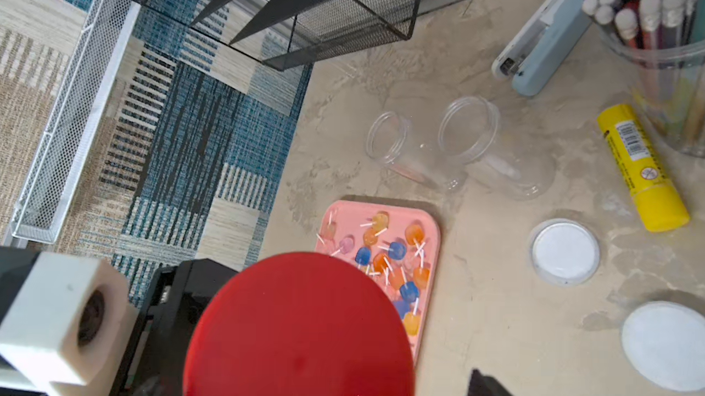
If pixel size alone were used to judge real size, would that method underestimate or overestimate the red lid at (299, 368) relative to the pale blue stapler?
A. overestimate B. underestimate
A. overestimate
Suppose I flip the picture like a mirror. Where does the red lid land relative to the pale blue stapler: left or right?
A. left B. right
B. right
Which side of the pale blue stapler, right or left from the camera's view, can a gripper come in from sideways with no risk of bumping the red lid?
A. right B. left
A. right
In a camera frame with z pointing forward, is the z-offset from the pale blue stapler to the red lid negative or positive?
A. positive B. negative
B. negative
